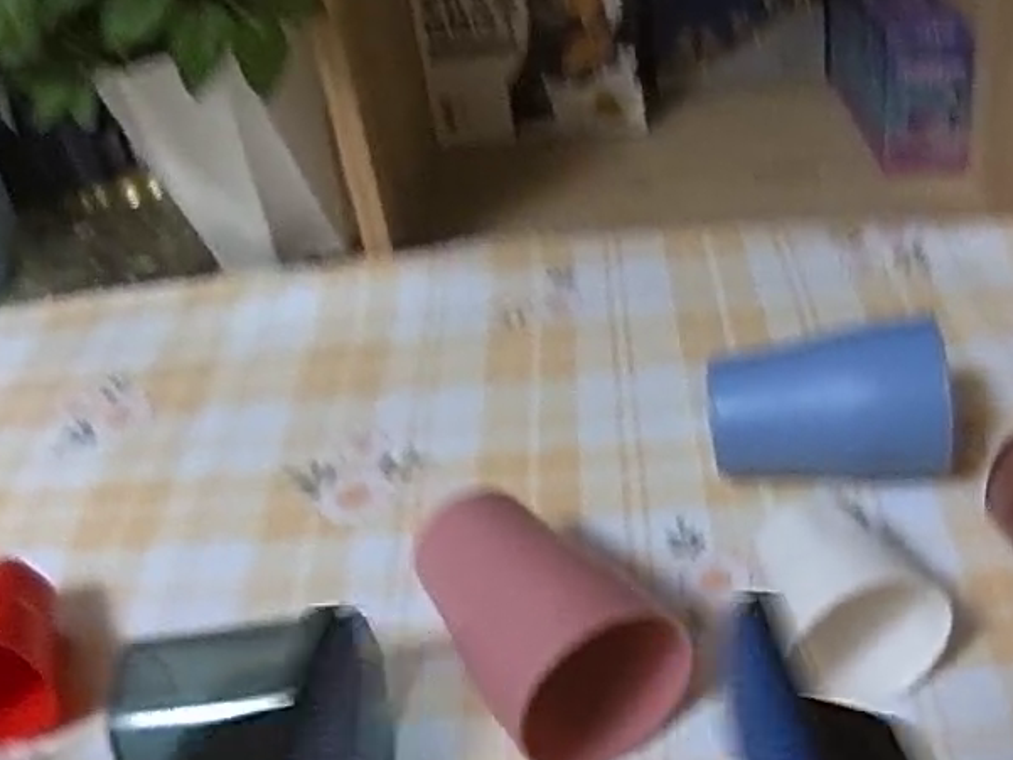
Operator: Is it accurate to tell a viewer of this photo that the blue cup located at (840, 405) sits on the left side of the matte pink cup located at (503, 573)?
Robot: no
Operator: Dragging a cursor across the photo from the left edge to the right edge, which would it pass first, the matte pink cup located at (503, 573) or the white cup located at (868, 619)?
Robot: the matte pink cup
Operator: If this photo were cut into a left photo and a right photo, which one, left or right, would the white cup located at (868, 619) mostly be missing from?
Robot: left
